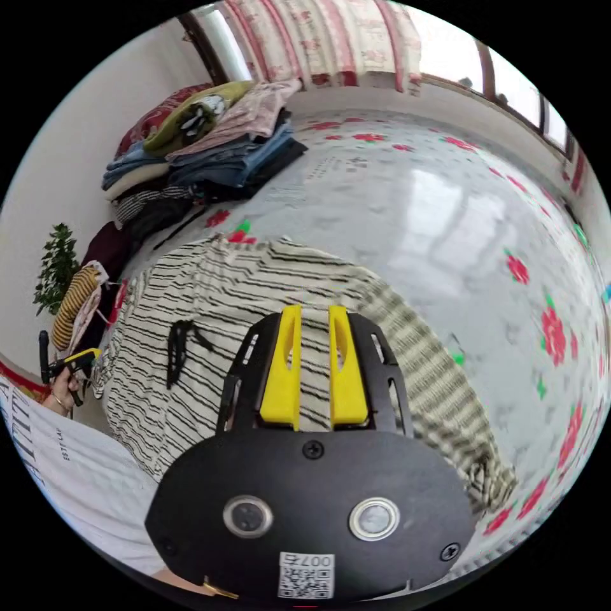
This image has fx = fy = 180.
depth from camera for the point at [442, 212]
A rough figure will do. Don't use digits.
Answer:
Three hundred fifty-one millimetres
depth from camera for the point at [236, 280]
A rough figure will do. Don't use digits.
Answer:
Three hundred seventy-seven millimetres
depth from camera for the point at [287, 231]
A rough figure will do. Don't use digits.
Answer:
Four hundred eleven millimetres
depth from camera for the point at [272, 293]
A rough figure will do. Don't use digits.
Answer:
Three hundred thirty-eight millimetres
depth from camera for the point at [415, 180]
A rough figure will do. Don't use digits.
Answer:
Four hundred twenty-three millimetres
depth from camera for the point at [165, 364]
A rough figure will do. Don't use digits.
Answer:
Three hundred eleven millimetres
